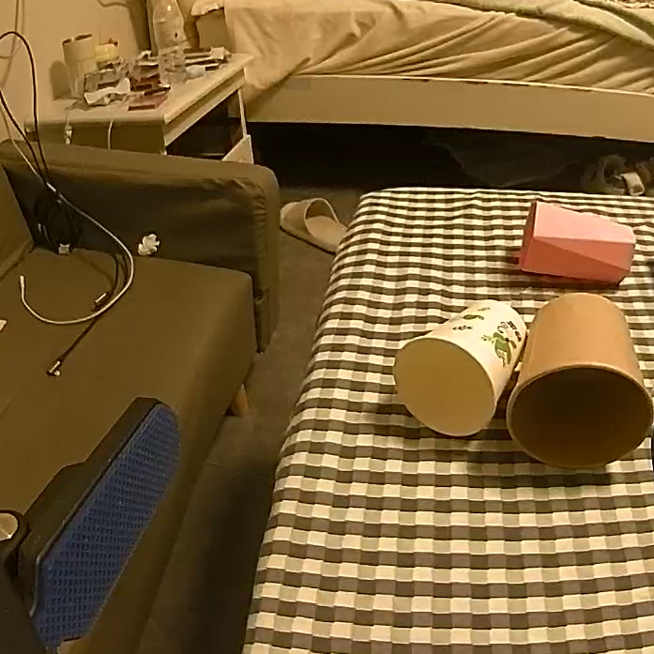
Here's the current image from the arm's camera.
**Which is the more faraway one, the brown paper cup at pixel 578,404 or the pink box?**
the pink box

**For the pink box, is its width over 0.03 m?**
yes

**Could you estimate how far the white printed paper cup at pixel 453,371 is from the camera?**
roughly 0.343 m

